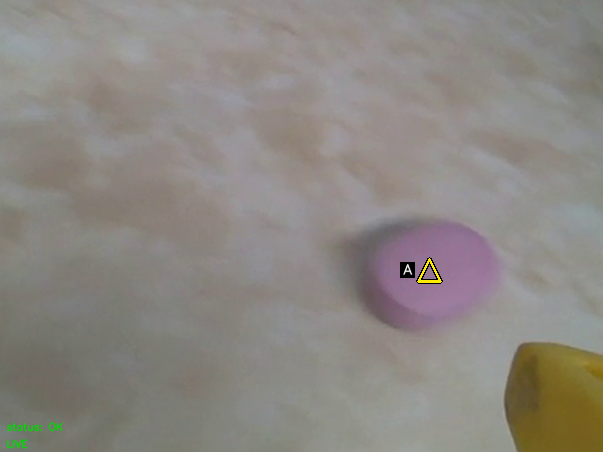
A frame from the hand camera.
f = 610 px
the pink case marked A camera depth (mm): 264
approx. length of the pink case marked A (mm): 61
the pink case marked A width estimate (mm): 43
